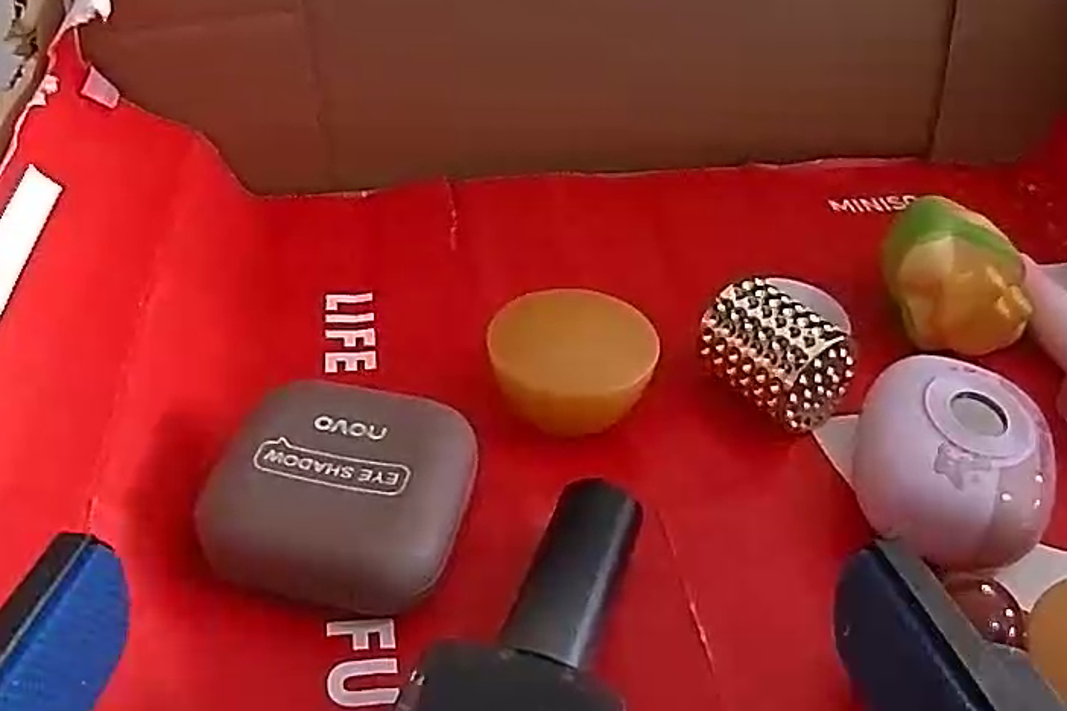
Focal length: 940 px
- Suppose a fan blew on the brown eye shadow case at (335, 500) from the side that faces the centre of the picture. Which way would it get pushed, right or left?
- left
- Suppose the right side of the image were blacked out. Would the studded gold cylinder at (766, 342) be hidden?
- yes
